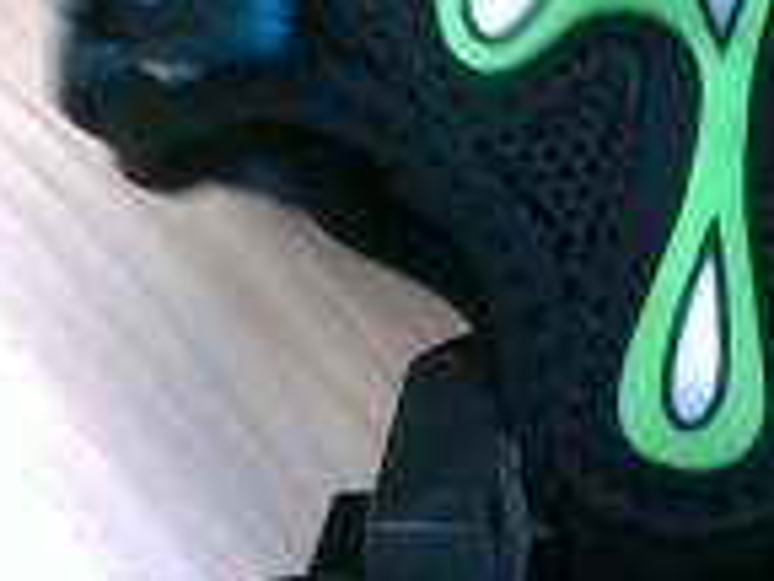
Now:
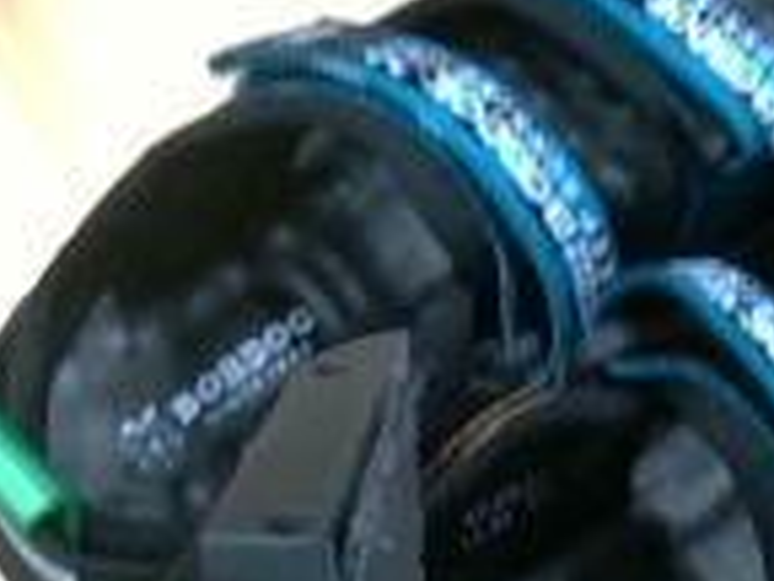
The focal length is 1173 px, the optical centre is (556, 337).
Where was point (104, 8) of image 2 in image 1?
out of view
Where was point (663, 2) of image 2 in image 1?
out of view
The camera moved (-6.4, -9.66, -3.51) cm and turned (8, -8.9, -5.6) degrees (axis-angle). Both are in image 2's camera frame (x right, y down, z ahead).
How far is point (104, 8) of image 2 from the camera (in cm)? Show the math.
In image 1: out of view, so can't triangulate
Depth by eye ≈ 26.8 cm
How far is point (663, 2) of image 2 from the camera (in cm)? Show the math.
In image 1: out of view, so can't triangulate
Depth by eye ≈ 19.1 cm
